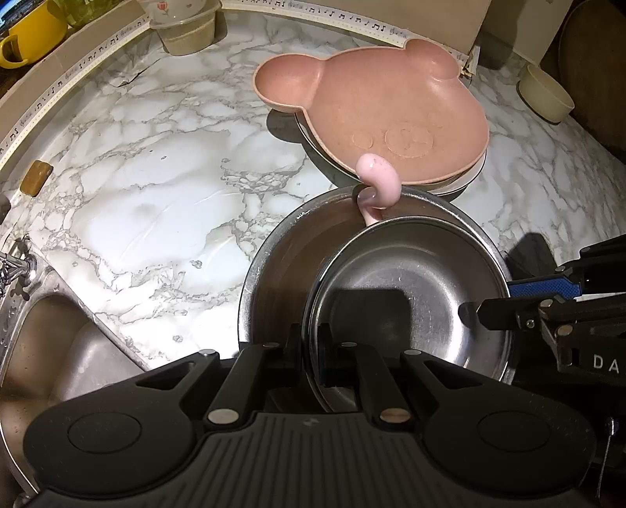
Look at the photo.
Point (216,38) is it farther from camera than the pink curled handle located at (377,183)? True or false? true
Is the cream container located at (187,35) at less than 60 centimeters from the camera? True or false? true
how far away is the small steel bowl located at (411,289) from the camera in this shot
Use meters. approx. 0.173 meters
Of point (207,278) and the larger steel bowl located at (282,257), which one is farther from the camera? point (207,278)
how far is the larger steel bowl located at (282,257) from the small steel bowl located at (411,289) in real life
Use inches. approx. 3.2 inches
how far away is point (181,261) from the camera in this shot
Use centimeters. approx. 22.8 centimeters
